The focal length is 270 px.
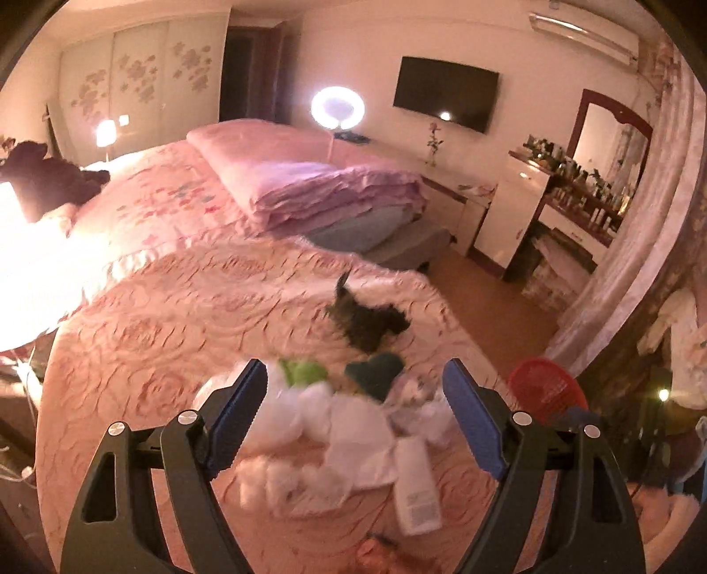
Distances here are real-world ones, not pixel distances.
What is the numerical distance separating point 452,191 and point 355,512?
1839mm

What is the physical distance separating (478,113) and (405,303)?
199.0cm

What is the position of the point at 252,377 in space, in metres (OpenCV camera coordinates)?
(-0.038, 0.032, 0.096)

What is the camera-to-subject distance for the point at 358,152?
1.246 meters

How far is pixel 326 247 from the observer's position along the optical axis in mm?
937

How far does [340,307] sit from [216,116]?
3.807m

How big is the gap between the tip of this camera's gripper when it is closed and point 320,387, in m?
0.105

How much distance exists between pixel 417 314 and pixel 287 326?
0.608 ft

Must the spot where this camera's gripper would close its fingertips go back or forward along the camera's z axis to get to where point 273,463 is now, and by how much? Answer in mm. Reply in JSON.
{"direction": "forward", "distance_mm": 40}

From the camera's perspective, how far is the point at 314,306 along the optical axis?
14.38 inches

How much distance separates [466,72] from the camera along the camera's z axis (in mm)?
1417

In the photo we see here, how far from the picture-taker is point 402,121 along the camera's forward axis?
2.127m

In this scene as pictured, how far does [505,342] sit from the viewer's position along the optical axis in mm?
1218

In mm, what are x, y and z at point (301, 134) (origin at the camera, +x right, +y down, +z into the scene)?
(-307, -944, 1399)

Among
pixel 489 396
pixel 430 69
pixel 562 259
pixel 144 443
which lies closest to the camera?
pixel 144 443

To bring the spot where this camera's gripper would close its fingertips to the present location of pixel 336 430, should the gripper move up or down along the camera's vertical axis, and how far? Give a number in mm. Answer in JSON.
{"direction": "down", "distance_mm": 81}

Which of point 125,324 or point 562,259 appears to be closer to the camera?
point 125,324

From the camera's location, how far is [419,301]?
41.3cm

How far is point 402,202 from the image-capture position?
1156 mm

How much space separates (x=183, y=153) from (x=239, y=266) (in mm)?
1594

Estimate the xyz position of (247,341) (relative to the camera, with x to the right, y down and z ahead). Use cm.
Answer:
(-12.4, 5.6, 30.1)

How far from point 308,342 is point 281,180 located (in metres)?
0.650

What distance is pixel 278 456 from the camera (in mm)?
211

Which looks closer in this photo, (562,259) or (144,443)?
(144,443)

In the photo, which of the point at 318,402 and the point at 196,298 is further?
the point at 196,298

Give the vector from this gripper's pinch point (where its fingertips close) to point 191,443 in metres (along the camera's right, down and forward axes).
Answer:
(-0.046, 0.008, -0.072)

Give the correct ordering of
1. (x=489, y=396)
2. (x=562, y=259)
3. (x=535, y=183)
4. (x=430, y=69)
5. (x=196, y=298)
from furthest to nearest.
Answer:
(x=430, y=69), (x=562, y=259), (x=535, y=183), (x=196, y=298), (x=489, y=396)
